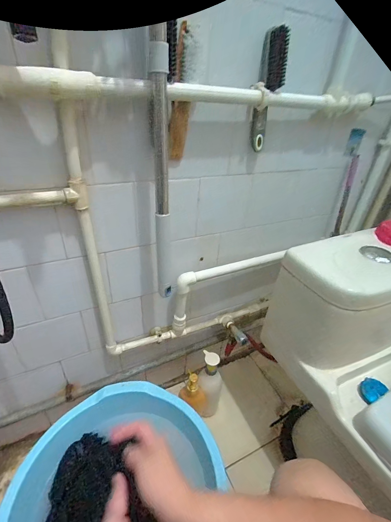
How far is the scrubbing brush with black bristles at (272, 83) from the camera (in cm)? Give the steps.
Edge pixels: (280, 25), (259, 151)
True size ≈ 26.2 cm
Apparent size = √((280 - 259)² + (151 - 25)²) = 128 px
Focal length ≈ 260 px
Depth = focal length × true size / apparent size = 260 × 26.2 / 128 = 53.2 cm
